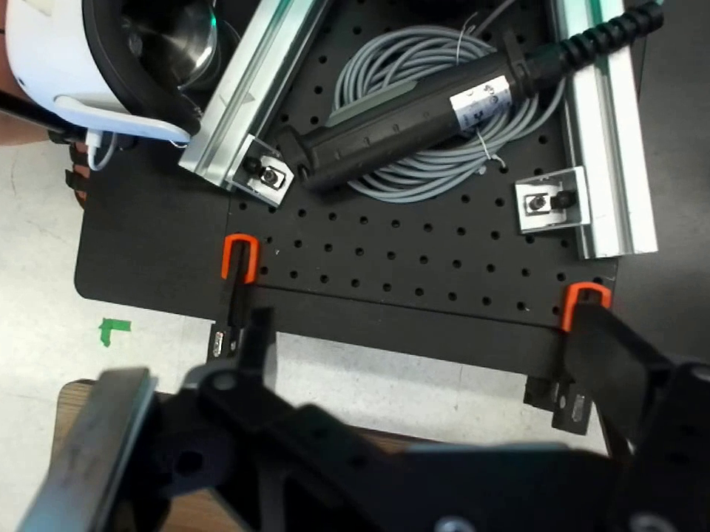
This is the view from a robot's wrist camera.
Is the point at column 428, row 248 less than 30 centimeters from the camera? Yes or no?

no

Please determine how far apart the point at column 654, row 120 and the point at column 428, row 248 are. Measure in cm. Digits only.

20.0

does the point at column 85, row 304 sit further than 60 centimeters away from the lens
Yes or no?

yes

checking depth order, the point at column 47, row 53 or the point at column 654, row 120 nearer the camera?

point at column 47, row 53

